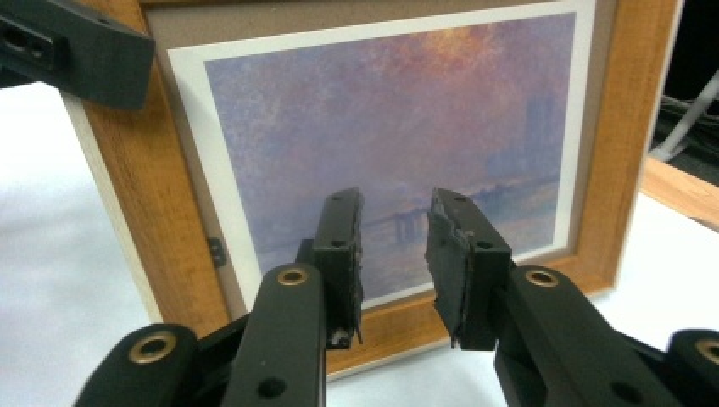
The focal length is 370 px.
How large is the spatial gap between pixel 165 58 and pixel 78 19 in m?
0.027

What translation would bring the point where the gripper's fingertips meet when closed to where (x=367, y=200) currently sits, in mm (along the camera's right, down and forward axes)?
(-5, -10, 42)

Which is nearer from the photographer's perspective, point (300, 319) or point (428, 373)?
point (300, 319)

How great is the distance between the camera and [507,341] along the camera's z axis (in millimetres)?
73

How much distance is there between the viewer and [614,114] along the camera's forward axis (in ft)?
0.563

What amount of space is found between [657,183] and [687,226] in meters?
0.078

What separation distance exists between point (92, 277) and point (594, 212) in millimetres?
303

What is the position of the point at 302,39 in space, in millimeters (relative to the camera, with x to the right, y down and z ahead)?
(-18, -53, 118)

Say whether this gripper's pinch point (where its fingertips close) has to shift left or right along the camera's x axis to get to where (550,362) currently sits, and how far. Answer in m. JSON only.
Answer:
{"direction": "right", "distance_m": 0.020}

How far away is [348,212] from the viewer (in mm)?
93

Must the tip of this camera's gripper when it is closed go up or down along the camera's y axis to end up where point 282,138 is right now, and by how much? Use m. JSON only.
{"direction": "up", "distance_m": 0.030}

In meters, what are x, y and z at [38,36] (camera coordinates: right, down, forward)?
(-0.079, -0.042, 0.091)

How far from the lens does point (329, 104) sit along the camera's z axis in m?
0.120

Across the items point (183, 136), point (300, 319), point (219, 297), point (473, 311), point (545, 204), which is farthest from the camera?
point (545, 204)

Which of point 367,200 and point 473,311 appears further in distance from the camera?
point 367,200

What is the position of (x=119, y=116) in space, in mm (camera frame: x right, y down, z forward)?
(-74, -27, 113)

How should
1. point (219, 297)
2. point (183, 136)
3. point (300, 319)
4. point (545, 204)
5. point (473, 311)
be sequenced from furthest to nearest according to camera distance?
point (545, 204) > point (219, 297) > point (183, 136) > point (473, 311) > point (300, 319)

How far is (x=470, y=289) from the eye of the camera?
0.079 metres

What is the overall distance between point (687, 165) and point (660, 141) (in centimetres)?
13.1

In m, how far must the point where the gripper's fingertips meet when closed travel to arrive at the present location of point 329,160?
0.038

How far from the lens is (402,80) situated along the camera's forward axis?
0.127 meters

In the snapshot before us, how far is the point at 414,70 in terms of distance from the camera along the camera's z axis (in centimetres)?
12.7

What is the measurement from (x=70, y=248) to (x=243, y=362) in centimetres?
26.7

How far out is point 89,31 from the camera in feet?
0.302

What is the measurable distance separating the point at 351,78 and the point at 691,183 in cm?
39.3

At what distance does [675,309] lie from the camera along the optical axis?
0.229 metres
